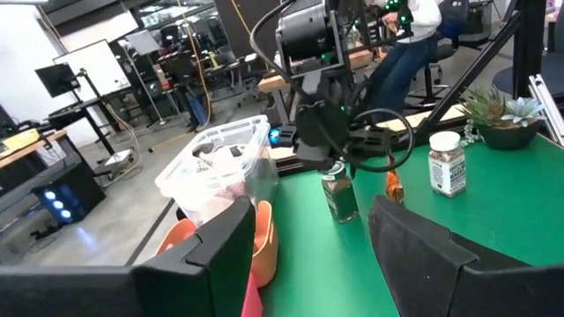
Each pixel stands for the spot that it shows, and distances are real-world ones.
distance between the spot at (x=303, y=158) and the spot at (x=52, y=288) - 37.8 cm
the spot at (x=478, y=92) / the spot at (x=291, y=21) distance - 43.5 cm
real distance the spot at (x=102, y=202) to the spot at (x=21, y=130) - 116.8 cm
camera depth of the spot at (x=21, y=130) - 316.7 cm
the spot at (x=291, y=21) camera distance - 34.6 cm
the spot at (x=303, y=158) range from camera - 40.9 cm
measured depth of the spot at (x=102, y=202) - 335.3 cm
